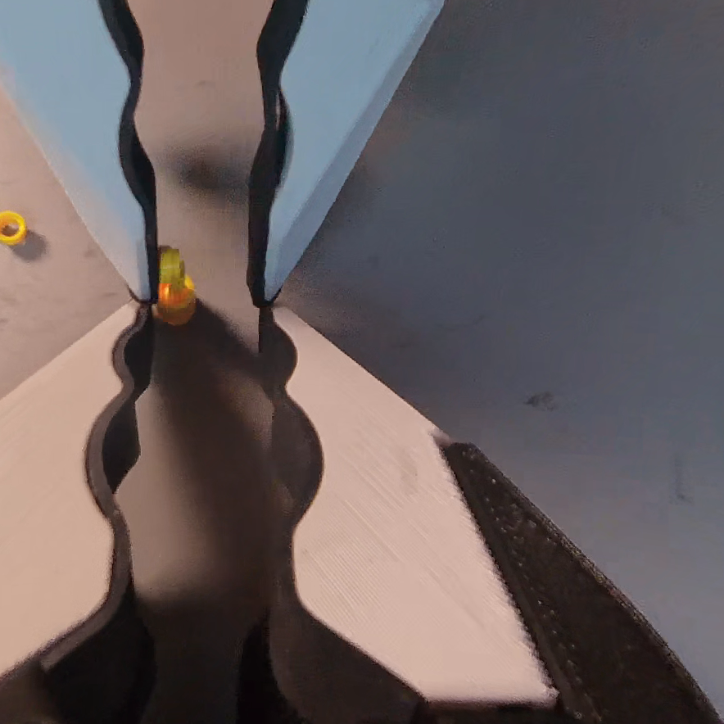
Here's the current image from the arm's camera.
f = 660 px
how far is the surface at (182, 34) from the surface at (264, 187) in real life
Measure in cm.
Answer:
8.4
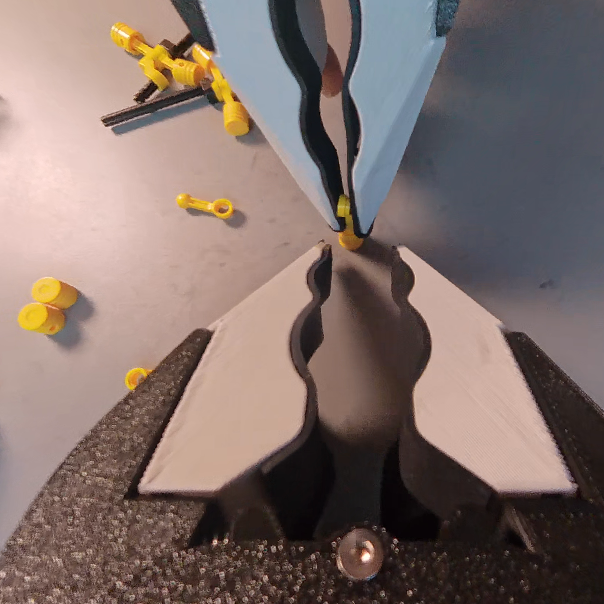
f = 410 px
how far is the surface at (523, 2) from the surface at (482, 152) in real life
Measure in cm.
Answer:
8.7
